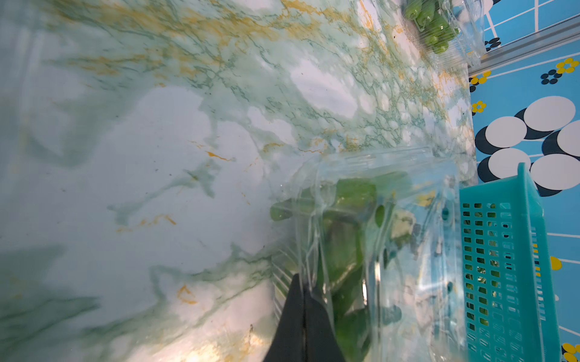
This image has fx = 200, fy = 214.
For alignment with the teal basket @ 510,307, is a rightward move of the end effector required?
yes
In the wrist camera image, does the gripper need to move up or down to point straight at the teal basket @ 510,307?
down
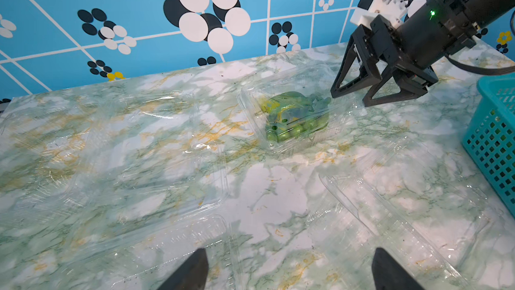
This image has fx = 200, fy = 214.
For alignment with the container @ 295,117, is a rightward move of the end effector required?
yes
